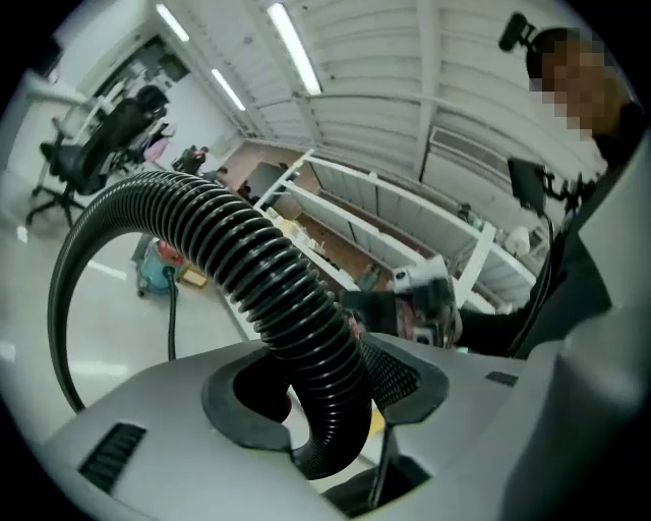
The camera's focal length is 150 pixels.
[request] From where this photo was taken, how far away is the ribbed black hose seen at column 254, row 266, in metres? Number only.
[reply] 0.06
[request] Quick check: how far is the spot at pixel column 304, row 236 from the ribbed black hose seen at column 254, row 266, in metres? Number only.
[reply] 1.46
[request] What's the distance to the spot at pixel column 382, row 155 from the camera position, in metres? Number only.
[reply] 2.14
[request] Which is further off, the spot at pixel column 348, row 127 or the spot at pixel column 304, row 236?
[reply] spot at pixel column 348, row 127
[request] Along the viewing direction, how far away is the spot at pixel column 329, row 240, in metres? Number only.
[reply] 1.95
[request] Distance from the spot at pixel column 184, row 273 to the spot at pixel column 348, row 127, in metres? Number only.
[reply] 3.04
